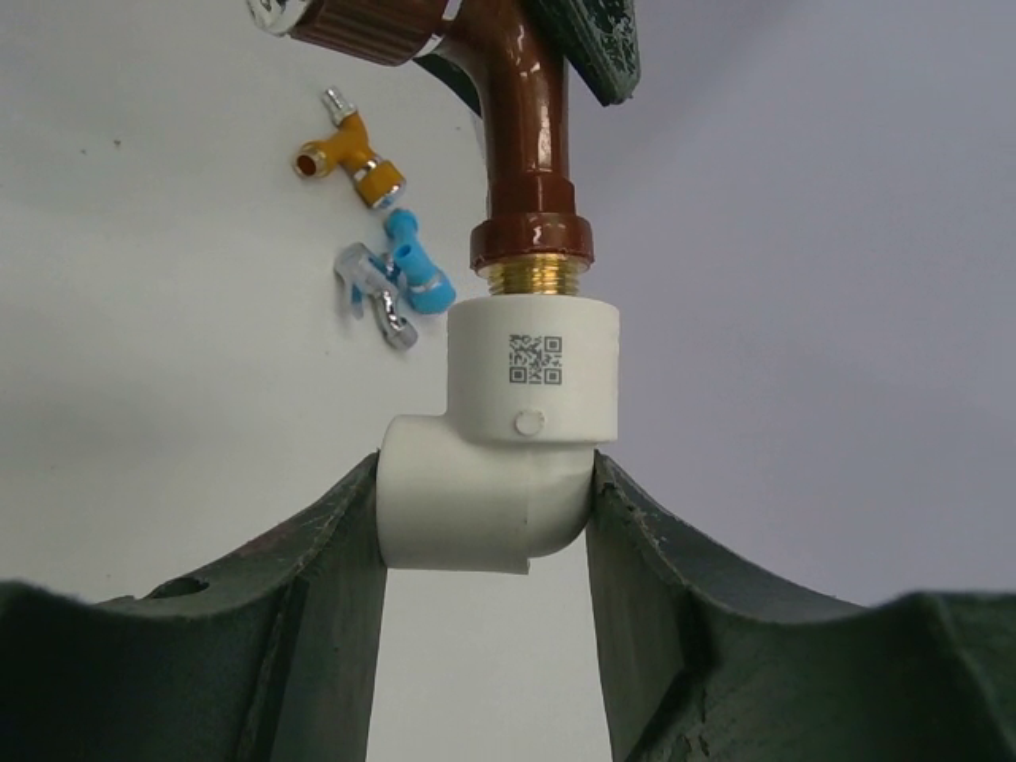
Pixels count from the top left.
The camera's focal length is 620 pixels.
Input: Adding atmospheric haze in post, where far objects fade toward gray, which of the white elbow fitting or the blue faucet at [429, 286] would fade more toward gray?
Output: the blue faucet
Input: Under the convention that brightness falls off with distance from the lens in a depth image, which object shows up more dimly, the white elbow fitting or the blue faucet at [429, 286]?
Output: the blue faucet
